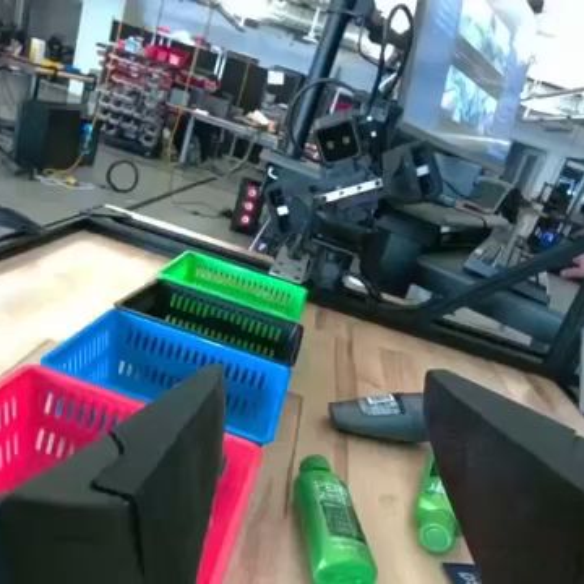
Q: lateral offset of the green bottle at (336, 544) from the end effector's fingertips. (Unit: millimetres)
right 24 mm
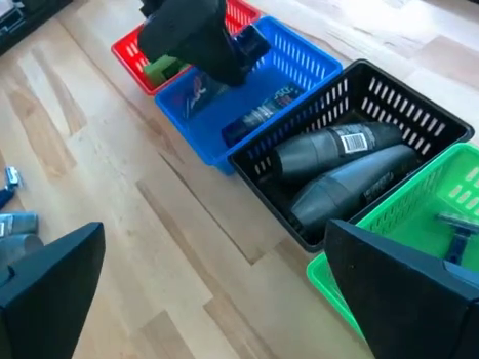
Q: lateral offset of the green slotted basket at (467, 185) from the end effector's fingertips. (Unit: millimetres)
right 200 mm
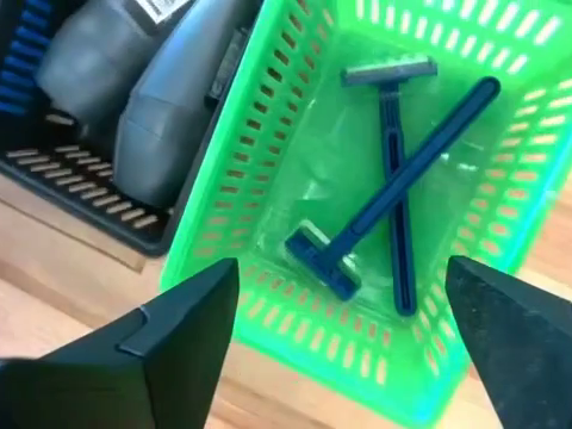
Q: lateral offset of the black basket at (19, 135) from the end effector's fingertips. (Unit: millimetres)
left 152 mm
